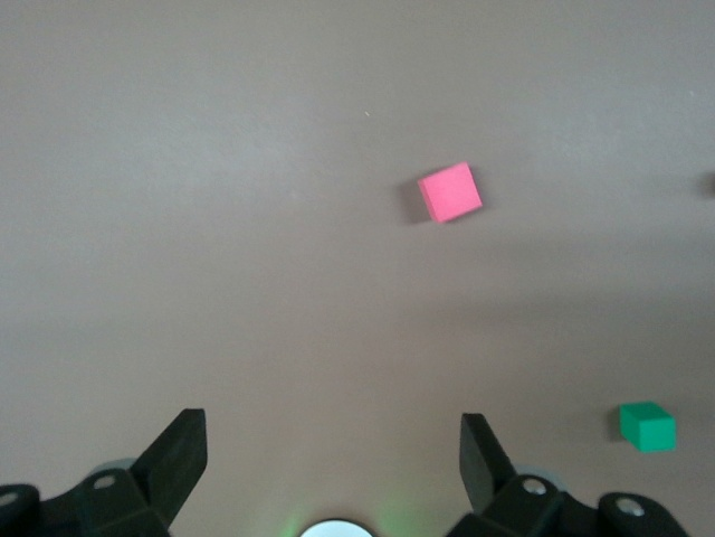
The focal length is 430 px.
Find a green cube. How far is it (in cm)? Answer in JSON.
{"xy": [646, 424], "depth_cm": 60.9}
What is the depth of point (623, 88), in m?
0.574
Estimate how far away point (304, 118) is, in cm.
59.1
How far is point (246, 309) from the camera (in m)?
0.643
